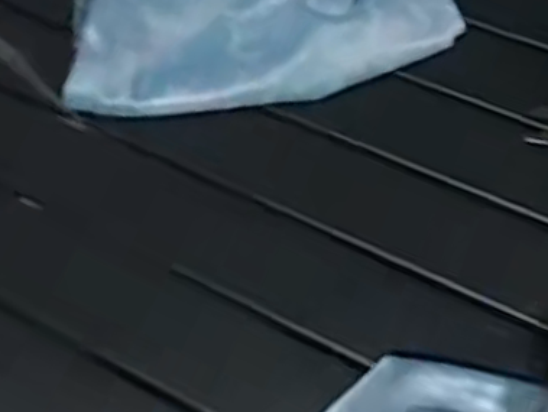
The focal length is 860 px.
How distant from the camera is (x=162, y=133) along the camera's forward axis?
1.707 feet

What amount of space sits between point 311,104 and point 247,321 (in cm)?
13.9

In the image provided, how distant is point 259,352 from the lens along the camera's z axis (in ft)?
1.46

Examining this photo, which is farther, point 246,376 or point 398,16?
point 398,16

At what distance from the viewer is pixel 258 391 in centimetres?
43.3

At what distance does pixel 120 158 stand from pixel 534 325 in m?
0.26

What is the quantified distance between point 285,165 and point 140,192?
85 millimetres

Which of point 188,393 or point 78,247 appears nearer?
point 188,393

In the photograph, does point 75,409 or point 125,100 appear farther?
point 125,100

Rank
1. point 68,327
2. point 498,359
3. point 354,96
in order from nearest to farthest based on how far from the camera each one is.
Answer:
point 498,359, point 68,327, point 354,96

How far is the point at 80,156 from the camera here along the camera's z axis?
0.52 m

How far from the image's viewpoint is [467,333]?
16.90 inches

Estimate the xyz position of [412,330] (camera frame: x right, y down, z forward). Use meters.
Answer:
(0.071, 0.064, 0.437)

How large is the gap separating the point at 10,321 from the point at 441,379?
8.98 inches

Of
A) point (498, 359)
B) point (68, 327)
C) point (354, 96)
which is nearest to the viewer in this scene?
point (498, 359)

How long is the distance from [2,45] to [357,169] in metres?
0.26

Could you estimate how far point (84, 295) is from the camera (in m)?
0.47

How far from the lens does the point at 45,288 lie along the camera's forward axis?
1.577 ft

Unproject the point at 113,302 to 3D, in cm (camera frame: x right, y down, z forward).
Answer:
(-8.6, 5.2, 47.0)

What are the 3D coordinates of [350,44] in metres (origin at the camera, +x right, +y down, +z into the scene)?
(0.046, -0.098, 0.511)

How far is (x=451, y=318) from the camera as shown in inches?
17.16

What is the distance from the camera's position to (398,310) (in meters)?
0.44

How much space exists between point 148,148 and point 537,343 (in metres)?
0.25
